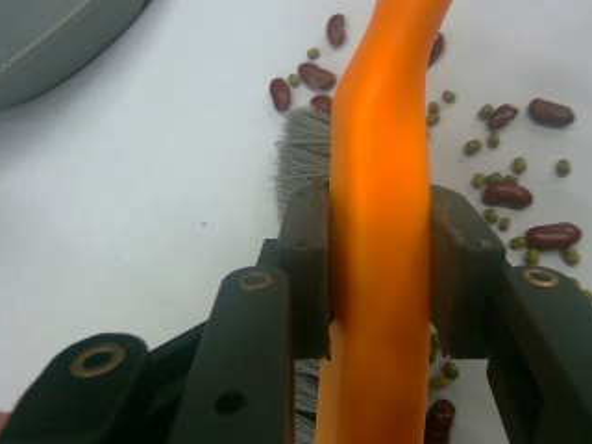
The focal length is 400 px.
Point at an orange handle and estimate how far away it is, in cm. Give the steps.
Pixel: (374, 370)
Endpoints: (332, 219), (428, 224)
Span in the image = sqrt((428 - 332)^2 + (224 - 219)^2) = 96 px
Physical span ≈ 2.1 cm
Depth = focal length * physical span / span in the image = 400 * 2.1 / 96 = 8.8 cm
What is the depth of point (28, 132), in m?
0.205
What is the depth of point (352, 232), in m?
0.085
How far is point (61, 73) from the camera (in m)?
0.199
